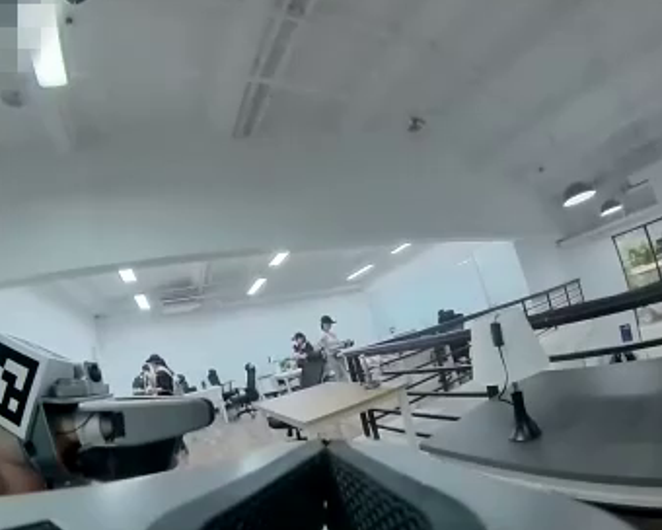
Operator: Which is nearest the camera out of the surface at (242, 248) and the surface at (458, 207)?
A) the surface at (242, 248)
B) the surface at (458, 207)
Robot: A
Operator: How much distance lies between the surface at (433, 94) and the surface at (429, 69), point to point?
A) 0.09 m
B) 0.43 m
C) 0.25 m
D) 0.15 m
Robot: B
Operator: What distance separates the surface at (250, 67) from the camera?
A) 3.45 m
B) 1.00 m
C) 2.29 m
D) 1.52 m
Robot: C
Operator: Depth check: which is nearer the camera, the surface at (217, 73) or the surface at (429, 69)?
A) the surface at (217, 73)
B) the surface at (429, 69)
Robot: A
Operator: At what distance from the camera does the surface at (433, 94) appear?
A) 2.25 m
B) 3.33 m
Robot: B
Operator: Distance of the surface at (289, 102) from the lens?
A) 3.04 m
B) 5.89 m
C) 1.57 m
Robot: A
